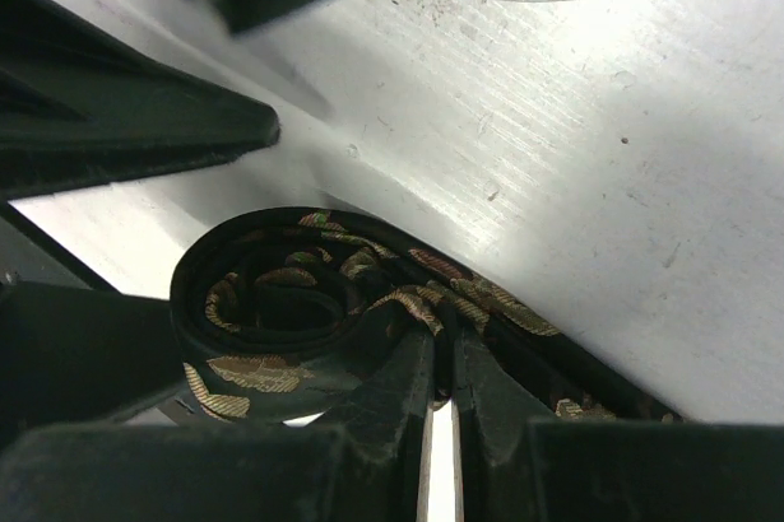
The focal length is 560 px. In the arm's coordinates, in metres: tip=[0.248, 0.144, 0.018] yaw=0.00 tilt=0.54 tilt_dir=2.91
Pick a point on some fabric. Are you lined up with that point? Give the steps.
Fabric: pixel (304, 284)
Where the gripper would land: (457, 314)
Error right in the image ≈ -0.033 m
Error up in the image ≈ 0.014 m
Image right, in the arm's axes = (cos(yaw), sin(yaw)) = (cos(0.00), sin(0.00)) = (1.000, 0.000)
Image up, in the arm's axes = (-sin(yaw), cos(yaw)) = (0.000, 1.000)
Move = error right × image right + error up × image up = -0.033 × (1.000, 0.000) + 0.014 × (0.000, 1.000) = (-0.033, 0.014) m
Goal = tip + move = (0.248, 0.144) + (-0.033, 0.014) = (0.215, 0.158) m
Distance to move = √((-0.033)² + 0.014²) = 0.036 m
Lined up (within 0.02 m)? 0.036 ≥ 0.02, so no
